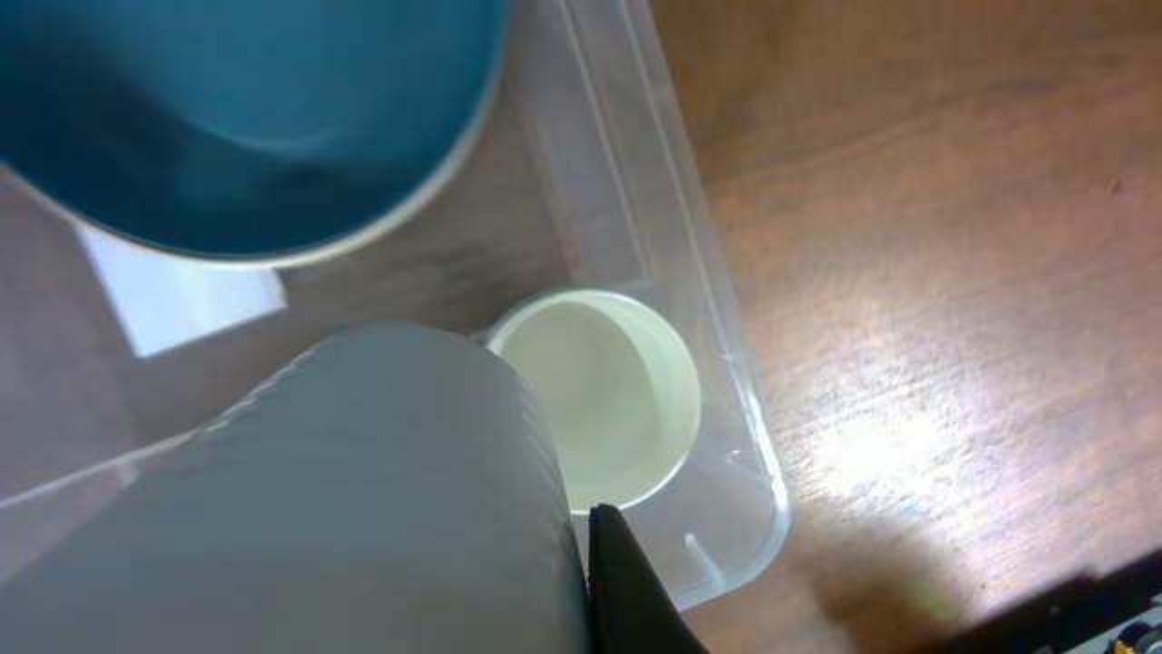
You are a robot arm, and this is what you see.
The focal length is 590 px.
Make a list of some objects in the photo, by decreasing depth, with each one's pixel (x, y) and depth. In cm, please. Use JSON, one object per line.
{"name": "clear plastic bin", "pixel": [589, 93], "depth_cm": 30.2}
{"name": "white paper", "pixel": [160, 302], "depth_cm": 27.7}
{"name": "blue bowl", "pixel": [273, 131], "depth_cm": 25.9}

